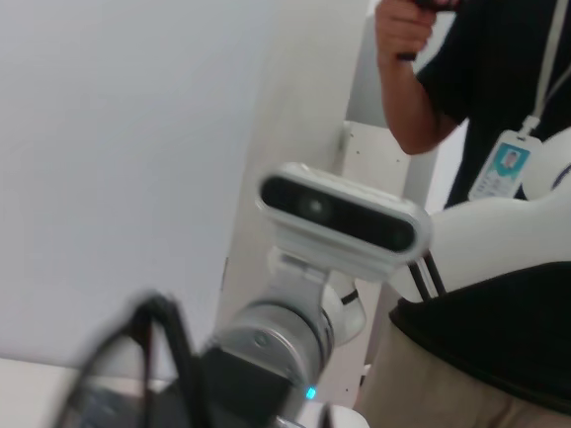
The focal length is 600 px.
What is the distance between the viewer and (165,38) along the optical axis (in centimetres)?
65.4

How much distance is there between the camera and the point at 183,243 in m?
0.695

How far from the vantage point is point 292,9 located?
1.331 meters

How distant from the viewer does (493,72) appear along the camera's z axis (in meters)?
0.772

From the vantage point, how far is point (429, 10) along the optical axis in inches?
27.50

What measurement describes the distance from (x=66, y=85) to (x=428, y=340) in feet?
1.891

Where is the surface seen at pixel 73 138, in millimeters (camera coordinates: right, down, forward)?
(-231, -82, 657)

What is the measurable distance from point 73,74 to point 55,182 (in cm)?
11.8

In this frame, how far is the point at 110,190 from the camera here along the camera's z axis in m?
0.672

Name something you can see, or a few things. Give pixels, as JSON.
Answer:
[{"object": "person", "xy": [504, 170]}]

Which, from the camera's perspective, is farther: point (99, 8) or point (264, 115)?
point (264, 115)

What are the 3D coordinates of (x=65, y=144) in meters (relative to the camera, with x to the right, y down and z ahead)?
(-0.239, -0.075, 0.657)

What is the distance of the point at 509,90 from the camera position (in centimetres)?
74.9

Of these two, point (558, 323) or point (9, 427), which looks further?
point (558, 323)

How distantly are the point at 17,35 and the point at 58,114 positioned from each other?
89 millimetres

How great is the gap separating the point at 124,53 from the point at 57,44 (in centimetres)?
6.9

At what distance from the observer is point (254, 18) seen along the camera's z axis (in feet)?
2.176
